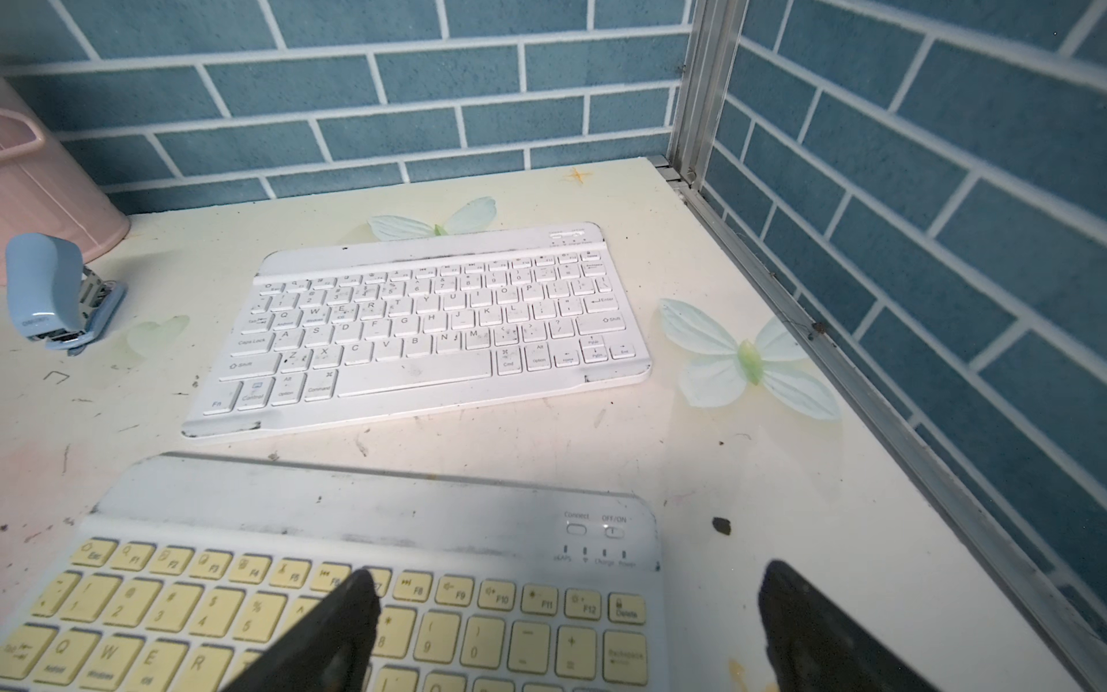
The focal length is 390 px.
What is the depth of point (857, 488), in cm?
18.6
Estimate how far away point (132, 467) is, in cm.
18.9
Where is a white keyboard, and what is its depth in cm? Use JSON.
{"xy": [398, 327], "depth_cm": 24.4}
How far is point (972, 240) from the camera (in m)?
0.216
